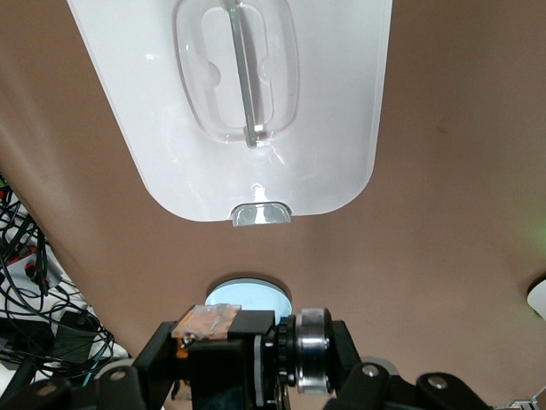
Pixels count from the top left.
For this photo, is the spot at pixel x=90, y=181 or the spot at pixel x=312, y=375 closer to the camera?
The spot at pixel x=312, y=375 is closer.
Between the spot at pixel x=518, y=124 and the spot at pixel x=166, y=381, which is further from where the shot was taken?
The spot at pixel x=518, y=124 is deeper.
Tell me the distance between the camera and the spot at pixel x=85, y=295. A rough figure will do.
I'd estimate 29 inches.
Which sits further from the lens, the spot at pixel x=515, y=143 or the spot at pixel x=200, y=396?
The spot at pixel x=515, y=143, I'd say.
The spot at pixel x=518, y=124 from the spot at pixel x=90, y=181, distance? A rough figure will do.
25 inches or so.
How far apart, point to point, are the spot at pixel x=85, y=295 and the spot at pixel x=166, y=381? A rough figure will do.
That's roughly 28 inches.
